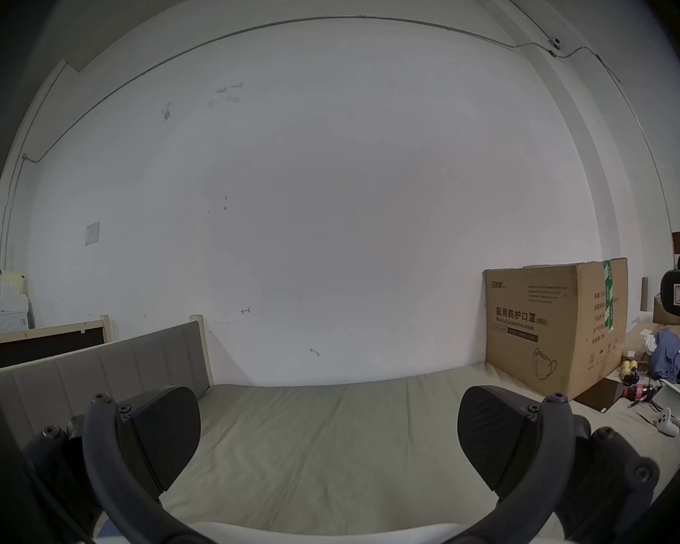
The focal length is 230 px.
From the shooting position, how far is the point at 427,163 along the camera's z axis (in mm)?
1129

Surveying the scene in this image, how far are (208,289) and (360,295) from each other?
0.788 m

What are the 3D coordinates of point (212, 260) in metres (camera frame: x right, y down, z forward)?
(-0.670, -0.062, 1.107)

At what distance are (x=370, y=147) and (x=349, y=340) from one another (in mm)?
1006

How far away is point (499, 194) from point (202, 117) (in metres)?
1.914

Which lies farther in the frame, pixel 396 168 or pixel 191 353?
pixel 396 168

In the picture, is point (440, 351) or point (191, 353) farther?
point (440, 351)

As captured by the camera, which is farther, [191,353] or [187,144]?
[187,144]

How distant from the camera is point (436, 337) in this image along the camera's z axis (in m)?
1.105

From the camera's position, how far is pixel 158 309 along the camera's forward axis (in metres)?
1.092

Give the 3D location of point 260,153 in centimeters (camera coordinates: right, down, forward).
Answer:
(-43.2, -65.2, 112.7)

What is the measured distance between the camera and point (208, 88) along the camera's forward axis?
1143 mm

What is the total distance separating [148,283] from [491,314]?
196.2 centimetres

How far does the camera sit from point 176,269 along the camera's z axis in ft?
3.617

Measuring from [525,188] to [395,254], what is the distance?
101.6 centimetres

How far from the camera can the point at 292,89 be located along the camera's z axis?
1.142m

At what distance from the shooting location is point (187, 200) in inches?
43.93

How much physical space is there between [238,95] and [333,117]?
680 millimetres

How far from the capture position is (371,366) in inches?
43.13

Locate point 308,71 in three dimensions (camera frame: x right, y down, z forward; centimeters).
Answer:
(-18.6, -131.0, 114.8)

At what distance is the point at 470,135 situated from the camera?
1133 mm
